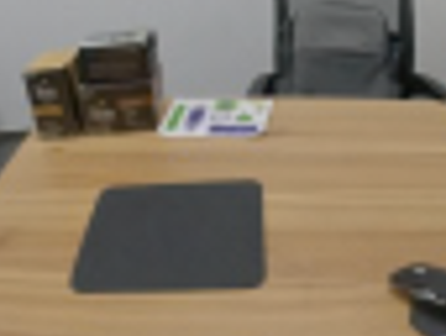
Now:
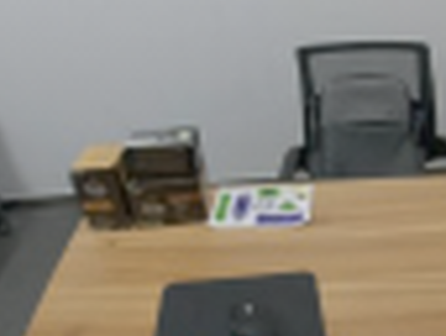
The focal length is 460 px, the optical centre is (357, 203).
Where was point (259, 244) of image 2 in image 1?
[208, 152]
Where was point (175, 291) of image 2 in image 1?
[112, 195]
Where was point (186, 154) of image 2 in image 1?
[139, 56]
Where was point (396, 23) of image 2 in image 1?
out of view
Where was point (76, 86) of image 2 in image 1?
[52, 16]
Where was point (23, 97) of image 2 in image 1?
[0, 27]
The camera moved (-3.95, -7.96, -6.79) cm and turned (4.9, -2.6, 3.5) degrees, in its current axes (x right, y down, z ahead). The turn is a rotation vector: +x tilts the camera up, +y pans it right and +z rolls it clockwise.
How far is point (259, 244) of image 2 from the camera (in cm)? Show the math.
Same point in image 1: (208, 152)
Lens distortion: too large to triangulate
Estimated depth ~ 81.2 cm
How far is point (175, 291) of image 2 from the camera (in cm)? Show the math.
Same point in image 1: (112, 195)
Lens distortion: too large to triangulate
Estimated depth ~ 70.1 cm
